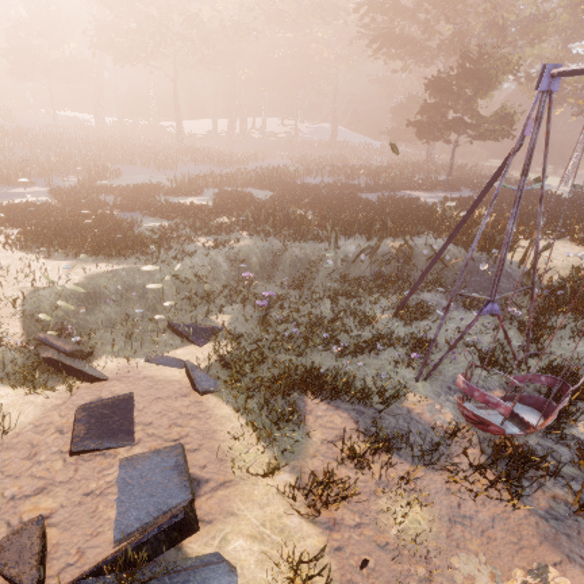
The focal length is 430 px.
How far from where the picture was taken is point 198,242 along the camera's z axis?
16464 mm

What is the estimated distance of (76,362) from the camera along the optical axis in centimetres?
932

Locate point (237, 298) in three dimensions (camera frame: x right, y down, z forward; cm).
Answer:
(-179, 24, 1376)

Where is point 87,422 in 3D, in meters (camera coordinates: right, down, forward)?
(-3.80, 2.43, 7.60)

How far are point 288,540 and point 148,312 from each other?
26.0 feet

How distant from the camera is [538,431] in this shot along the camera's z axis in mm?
8625

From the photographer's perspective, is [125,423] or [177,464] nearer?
[177,464]

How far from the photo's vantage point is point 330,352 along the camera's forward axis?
10.4 meters

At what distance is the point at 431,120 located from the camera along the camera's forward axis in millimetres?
31347

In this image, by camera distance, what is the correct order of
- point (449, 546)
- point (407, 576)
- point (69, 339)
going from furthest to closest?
point (69, 339) → point (449, 546) → point (407, 576)

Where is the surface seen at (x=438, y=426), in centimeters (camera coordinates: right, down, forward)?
(274, 257, 821)

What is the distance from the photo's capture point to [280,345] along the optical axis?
429 inches

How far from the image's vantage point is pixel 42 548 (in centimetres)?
511

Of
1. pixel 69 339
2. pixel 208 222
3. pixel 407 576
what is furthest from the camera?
pixel 208 222

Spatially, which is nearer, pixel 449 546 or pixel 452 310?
pixel 449 546

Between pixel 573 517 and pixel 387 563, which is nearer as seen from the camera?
pixel 387 563

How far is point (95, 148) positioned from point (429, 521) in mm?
45542

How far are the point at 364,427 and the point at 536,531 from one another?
298cm

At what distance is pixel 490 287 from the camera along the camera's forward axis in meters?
14.8

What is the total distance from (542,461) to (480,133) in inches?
1121

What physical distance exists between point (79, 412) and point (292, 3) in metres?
58.1

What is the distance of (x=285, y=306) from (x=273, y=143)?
66.2m

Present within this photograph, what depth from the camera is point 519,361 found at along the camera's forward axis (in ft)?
35.4
